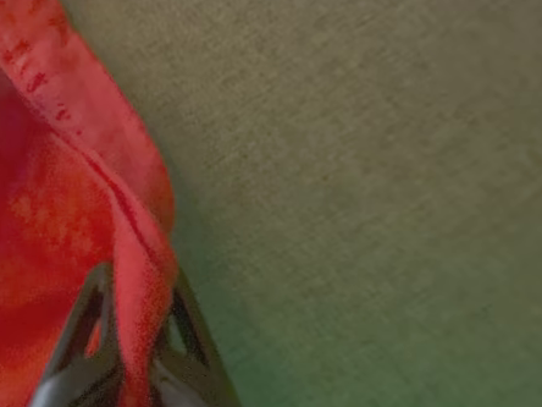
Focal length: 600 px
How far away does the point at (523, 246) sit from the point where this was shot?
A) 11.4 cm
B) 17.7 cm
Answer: A
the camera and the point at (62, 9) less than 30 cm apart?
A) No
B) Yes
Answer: B
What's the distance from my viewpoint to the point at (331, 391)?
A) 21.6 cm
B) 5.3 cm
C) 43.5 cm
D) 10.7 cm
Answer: D
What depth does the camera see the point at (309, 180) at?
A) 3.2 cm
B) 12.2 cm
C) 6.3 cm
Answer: B
